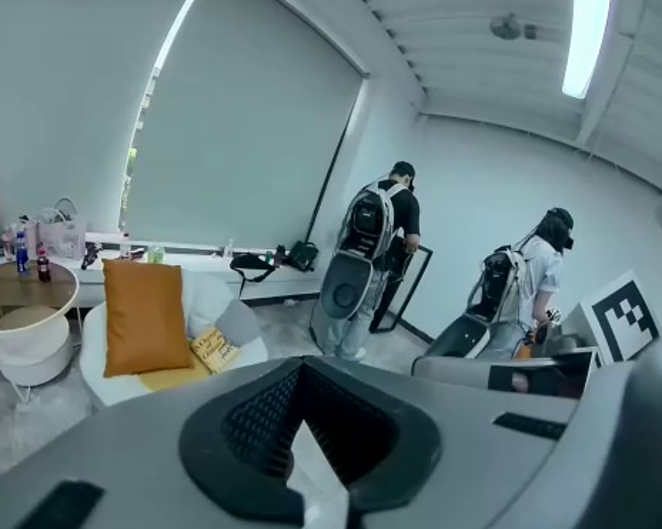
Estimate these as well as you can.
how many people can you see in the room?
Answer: two people
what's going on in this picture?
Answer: people wearing headsets and bulky backpack gear are standing in a pale room with a white armchair, a round table and a big covered window.
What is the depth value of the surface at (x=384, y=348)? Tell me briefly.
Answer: 2.14 m, roughly.
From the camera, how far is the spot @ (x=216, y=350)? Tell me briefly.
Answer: Looks like 0.92 m.
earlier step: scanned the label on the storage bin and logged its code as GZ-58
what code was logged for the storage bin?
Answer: the storage bin's code was logged as GZ-58.
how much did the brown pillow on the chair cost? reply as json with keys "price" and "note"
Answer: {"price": null, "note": "can't tell the price from the photo"}
